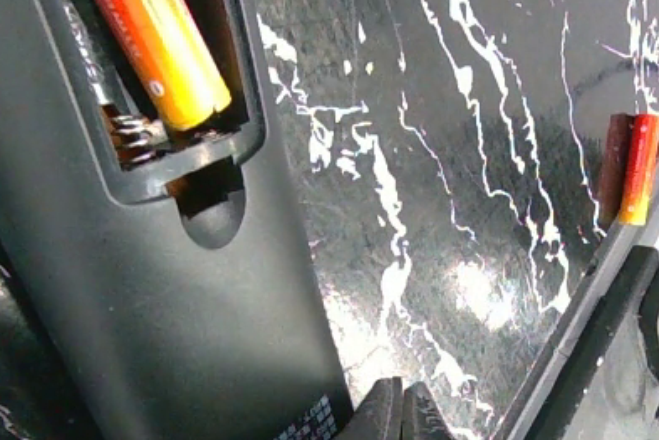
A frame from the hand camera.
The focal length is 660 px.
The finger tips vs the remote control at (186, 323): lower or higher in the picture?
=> lower
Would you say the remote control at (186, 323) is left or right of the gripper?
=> left
